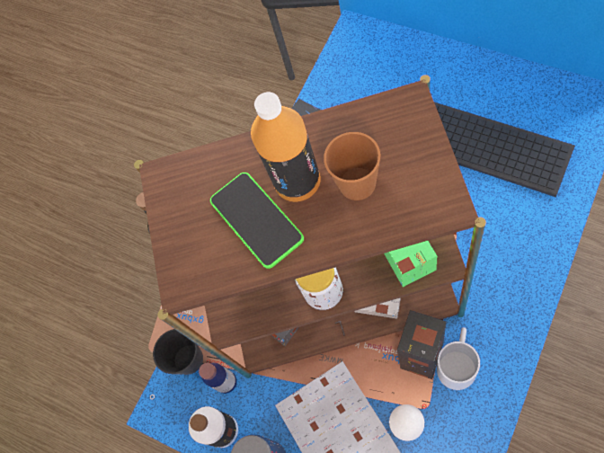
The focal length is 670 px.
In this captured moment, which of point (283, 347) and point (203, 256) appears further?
point (283, 347)

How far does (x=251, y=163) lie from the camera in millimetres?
997

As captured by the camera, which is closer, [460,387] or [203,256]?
[203,256]

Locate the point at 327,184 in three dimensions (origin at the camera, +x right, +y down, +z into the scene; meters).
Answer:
(0.037, -0.061, 0.963)

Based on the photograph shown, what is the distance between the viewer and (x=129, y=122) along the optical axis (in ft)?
9.059

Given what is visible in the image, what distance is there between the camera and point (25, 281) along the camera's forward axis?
2562mm

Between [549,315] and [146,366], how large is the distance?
4.924 ft

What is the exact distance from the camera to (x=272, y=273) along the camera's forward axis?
925mm

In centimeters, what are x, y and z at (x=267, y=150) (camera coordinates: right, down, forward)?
(-4.3, -9.4, 82.9)

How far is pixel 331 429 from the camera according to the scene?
128.9cm

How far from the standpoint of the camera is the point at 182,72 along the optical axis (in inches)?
110.83

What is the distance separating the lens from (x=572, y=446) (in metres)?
2.030

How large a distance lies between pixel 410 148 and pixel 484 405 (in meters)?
0.596

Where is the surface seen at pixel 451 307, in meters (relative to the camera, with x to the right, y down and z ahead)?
(0.306, 0.166, 1.350)

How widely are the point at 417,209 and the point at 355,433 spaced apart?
55.3 centimetres

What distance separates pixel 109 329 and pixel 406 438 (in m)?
1.490

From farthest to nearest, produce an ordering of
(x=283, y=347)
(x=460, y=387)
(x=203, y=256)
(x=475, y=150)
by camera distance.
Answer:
(x=475, y=150) > (x=283, y=347) > (x=460, y=387) > (x=203, y=256)

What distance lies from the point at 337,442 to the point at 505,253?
20.54 inches

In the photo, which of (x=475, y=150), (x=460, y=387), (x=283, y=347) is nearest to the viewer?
(x=460, y=387)

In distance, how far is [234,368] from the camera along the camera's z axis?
1271 millimetres

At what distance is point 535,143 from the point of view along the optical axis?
1.458 metres

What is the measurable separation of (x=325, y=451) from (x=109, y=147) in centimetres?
183.6
